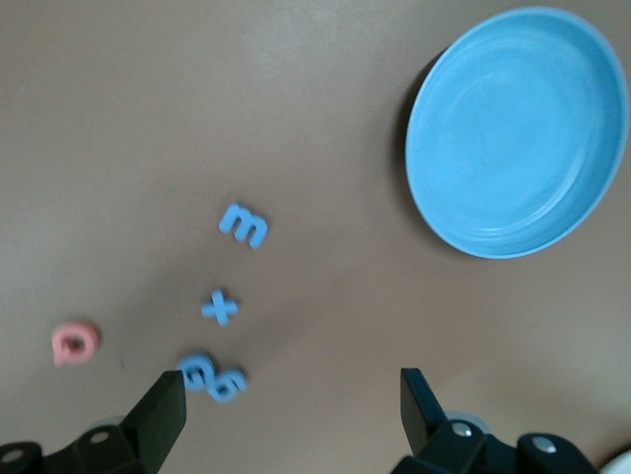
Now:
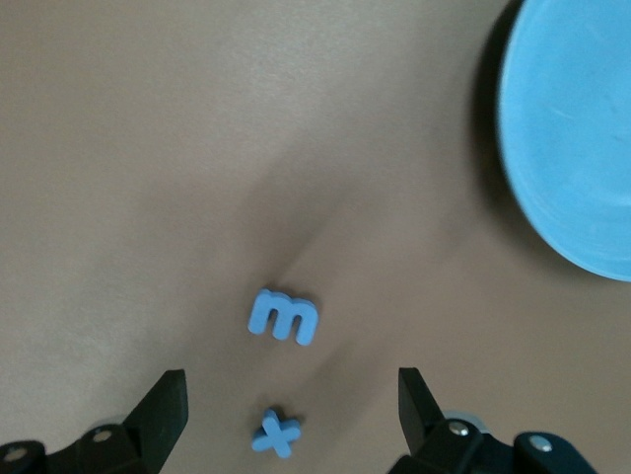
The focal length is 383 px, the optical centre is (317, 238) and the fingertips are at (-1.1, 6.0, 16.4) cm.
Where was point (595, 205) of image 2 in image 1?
[462, 202]
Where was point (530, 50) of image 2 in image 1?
[440, 91]
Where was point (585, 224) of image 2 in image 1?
[454, 213]
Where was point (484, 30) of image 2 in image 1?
[416, 70]
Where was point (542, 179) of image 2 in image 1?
[432, 176]
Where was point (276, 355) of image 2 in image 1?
[232, 251]
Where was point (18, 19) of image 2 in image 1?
out of view
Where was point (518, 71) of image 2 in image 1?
[428, 102]
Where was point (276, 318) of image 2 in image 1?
[239, 224]
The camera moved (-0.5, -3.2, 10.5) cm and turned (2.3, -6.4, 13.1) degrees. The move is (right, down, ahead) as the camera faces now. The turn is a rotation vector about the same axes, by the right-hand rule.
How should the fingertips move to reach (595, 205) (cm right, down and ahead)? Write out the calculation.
In image 1: (462, 202)
Lens distortion: small
With the camera's turn undone = (462, 202) rotated by (-2.3, 6.4, -13.1) degrees = (501, 178)
Disparity in x = 501 - 595 = -94 px
Pixels from centre = 501 - 317 = 184 px
Depth = (focal length * move right - pixels from centre * move ahead) / disparity = (383 * (-0.5) - 184 * 10.5) / (-94) = (-191.5 - 1932) / (-94) = -2123.5 / (-94) = 22.6 cm
Right of the camera ~ 16.6 cm
Down from the camera ~ -2.0 cm
Offset = (right, down, depth) - fingertips = (16.6, -2.0, 22.6) - (-1.1, 6.0, 16.4) = (17.7, -8.0, 6.2) cm
Between the fingers? no
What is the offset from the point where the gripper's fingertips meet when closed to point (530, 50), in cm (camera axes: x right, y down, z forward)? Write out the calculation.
In image 1: (440, 91)
Lens distortion: small
With the camera's turn undone = (440, 91) rotated by (-2.3, 6.4, -13.1) degrees = (450, 74)
Disparity in x = 450 - 530 = -80 px
Pixels from centre = 450 - 317 = 133 px
Depth = (focal length * move right - pixels from centre * move ahead) / disparity = (383 * (-0.5) - 133 * 10.5) / (-80) = (-191.5 - 1396.5) / (-80) = -1588 / (-80) = 19.9 cm
Right of the camera ~ 11.2 cm
Down from the camera ~ -9.9 cm
Offset = (right, down, depth) - fingertips = (11.2, -9.9, 19.9) - (-1.1, 6.0, 16.4) = (12.3, -15.9, 3.5) cm
Between the fingers? no
